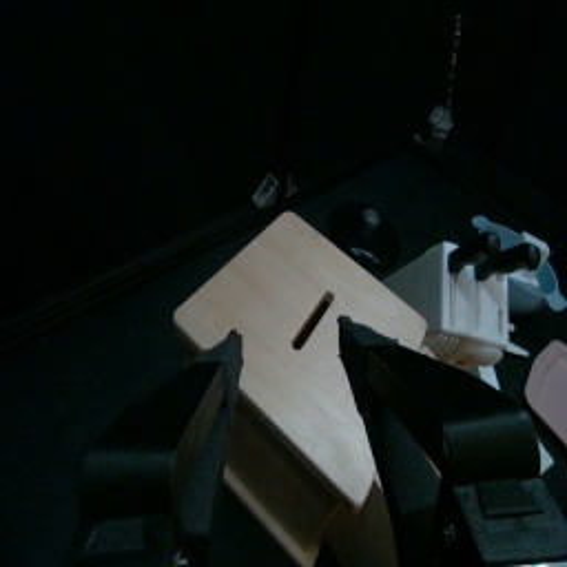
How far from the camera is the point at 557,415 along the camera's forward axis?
0.416 meters

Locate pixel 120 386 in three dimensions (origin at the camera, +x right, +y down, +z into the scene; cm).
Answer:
(-14.1, 6.8, 30.9)

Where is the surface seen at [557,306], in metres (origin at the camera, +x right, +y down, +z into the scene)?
(0.432, 0.024, 0.528)

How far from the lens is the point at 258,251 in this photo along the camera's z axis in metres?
0.285

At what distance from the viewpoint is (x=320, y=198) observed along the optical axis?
0.553 m

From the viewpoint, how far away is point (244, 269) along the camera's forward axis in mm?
270

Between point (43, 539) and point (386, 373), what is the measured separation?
26.4cm

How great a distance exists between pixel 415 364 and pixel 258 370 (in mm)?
136

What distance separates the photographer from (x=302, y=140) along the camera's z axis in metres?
0.491

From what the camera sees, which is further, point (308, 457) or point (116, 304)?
point (116, 304)

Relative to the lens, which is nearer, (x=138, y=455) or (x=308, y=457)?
(x=138, y=455)

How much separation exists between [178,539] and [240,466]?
0.197m

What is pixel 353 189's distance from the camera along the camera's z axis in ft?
1.943

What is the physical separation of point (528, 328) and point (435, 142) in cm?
40.8

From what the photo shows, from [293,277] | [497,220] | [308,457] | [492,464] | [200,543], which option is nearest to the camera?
[492,464]

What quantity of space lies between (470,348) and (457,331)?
0.026 m

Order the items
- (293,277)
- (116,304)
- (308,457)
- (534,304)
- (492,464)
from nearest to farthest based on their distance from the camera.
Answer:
(492,464)
(308,457)
(293,277)
(116,304)
(534,304)

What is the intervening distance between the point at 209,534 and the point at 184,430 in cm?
3.5

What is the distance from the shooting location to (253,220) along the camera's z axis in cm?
47.1

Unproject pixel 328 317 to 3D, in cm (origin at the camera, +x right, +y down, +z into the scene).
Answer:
(3.9, 1.8, 26.1)

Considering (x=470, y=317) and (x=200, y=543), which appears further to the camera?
(x=470, y=317)

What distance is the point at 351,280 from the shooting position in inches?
11.30

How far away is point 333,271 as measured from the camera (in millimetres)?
289
